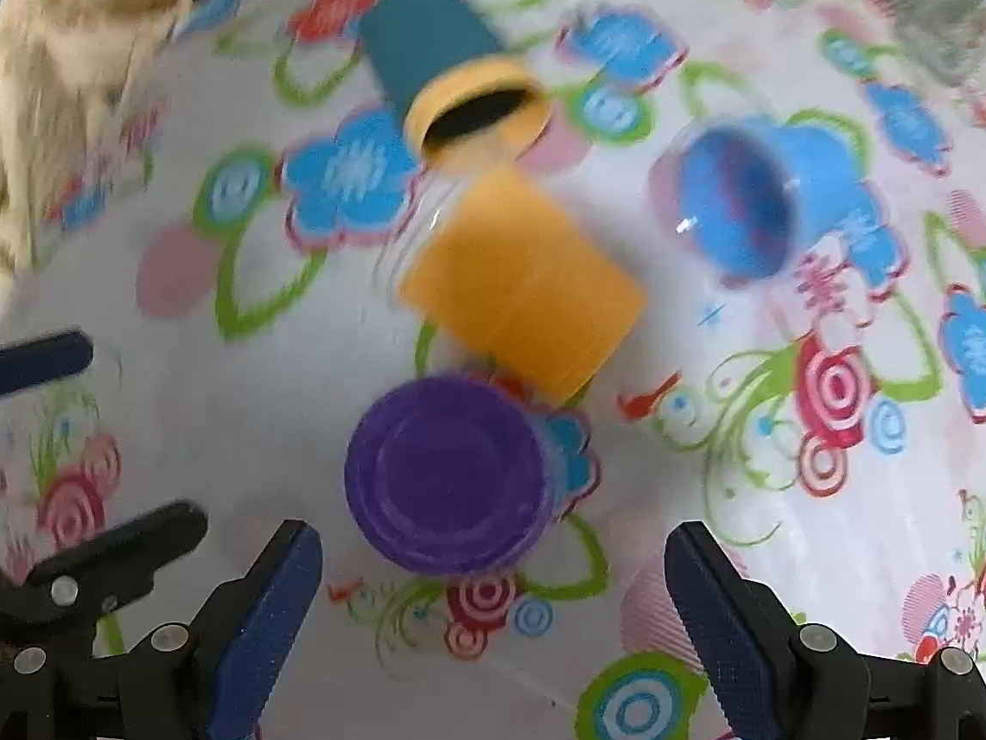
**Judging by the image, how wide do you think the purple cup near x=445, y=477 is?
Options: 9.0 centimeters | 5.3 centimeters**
5.3 centimeters

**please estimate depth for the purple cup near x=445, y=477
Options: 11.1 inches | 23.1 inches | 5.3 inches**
5.3 inches

